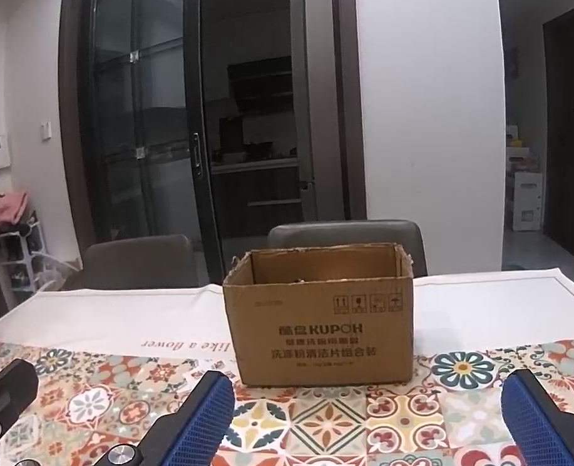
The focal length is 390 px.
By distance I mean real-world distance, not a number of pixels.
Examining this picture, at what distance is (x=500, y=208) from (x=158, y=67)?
1723mm

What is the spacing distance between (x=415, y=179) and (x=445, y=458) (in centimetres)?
130.8

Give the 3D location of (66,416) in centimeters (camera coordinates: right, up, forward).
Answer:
(-34.9, -25.6, 46.6)

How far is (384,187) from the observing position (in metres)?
1.534

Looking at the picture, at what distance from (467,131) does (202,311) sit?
1.225 metres

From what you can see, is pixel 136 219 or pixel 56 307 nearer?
pixel 56 307

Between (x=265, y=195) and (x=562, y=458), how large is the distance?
12.094 feet

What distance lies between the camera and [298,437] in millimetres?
399

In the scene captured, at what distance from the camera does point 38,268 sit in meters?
1.867

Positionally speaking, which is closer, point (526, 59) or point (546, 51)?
point (546, 51)

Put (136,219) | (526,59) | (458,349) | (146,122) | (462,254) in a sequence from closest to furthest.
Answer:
(458,349), (462,254), (146,122), (136,219), (526,59)

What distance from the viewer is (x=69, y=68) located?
1.742 m

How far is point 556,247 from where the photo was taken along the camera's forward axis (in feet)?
9.056

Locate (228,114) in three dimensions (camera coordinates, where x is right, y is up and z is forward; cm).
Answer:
(-64.2, 123.7, 389.7)

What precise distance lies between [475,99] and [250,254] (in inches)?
48.64

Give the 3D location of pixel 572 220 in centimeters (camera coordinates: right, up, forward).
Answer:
(233.2, 15.6, 256.3)

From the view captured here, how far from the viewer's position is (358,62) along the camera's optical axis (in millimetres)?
1423

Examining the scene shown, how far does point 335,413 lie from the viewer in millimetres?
429

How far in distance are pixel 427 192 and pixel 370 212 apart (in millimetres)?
254

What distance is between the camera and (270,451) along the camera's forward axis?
381mm

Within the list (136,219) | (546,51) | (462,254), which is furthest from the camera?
(546,51)

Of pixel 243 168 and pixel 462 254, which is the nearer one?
pixel 462 254

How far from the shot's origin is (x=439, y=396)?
16.59 inches
